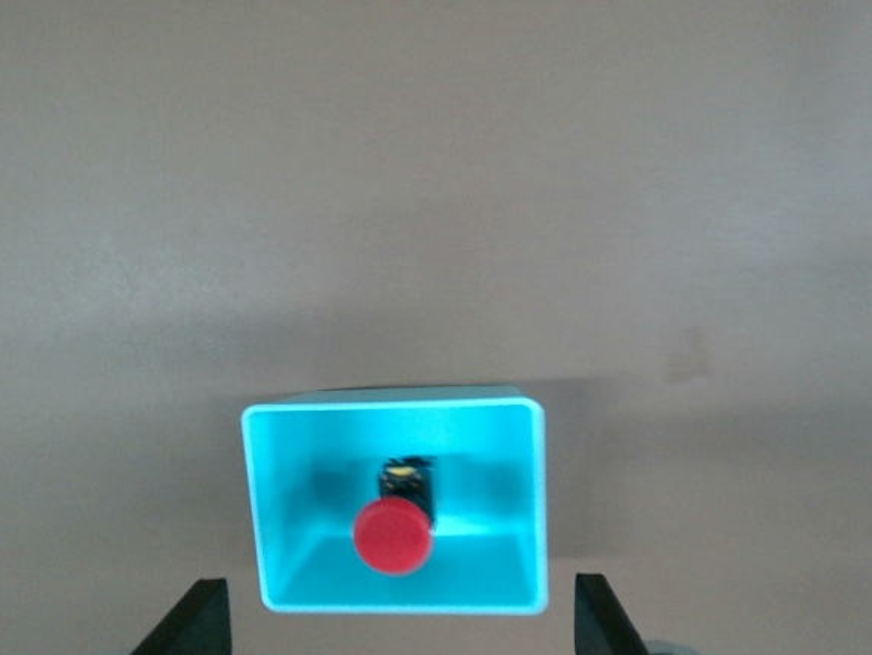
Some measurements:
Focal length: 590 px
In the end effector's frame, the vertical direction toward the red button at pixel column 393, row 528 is down.
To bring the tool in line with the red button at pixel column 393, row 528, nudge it left.
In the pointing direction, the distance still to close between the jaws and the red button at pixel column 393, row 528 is 108 millimetres.
